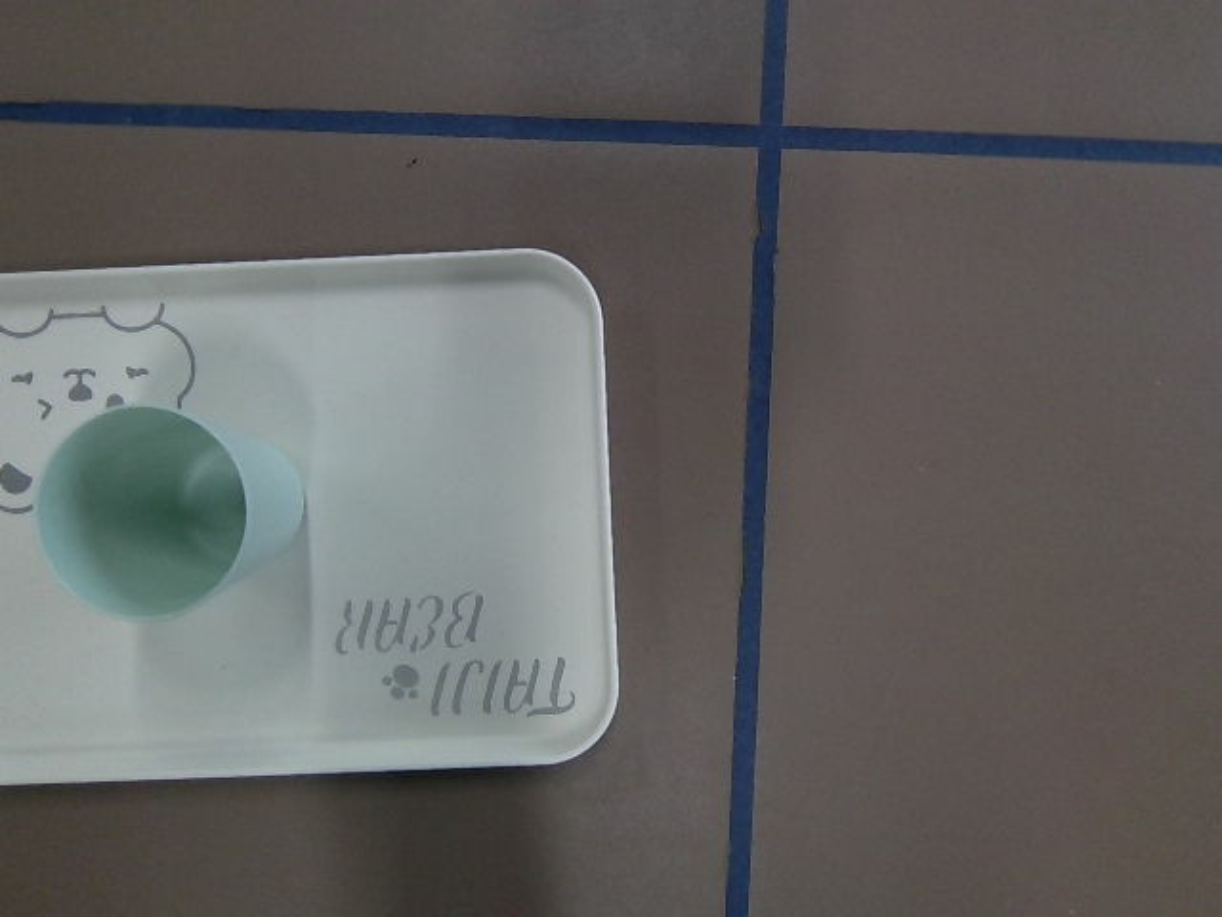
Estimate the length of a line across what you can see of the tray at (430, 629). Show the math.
Actual size ≈ 22.3 cm
Opposite edges: (291, 262), (310, 770)
Size in the image = √((310 − 291)² + (770 − 262)²) = 508 px
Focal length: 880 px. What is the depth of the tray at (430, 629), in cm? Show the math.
Distance = focal length × actual size ÷ size in the image = 880 × 22.3 ÷ 508 = 38.6 cm
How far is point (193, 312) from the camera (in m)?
0.39
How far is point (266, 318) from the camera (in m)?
0.39
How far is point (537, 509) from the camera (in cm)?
39.0
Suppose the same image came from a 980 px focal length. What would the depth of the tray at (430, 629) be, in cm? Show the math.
Distance = focal length × actual size ÷ size in the image = 980 × 22.3 ÷ 508 = 43.0 cm
